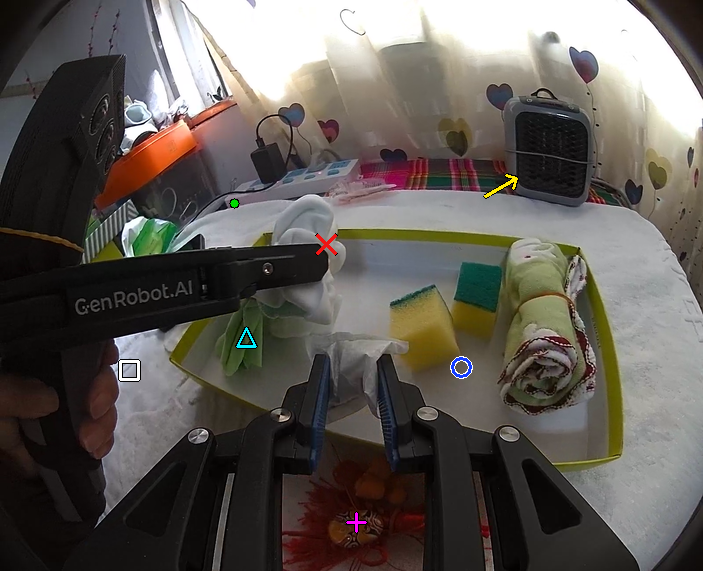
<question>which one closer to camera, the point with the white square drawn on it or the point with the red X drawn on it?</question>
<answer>the point with the red X drawn on it</answer>
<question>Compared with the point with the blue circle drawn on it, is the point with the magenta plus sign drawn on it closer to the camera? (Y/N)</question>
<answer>Y</answer>
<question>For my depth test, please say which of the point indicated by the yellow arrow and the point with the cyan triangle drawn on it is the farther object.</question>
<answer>the point indicated by the yellow arrow</answer>
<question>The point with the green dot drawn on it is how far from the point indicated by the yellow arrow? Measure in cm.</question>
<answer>approximately 46.3 centimeters</answer>
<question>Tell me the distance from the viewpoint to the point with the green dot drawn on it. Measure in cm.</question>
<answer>approximately 45.4 centimeters</answer>
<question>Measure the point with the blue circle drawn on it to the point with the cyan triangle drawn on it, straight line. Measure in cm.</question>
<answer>approximately 13.7 centimeters</answer>
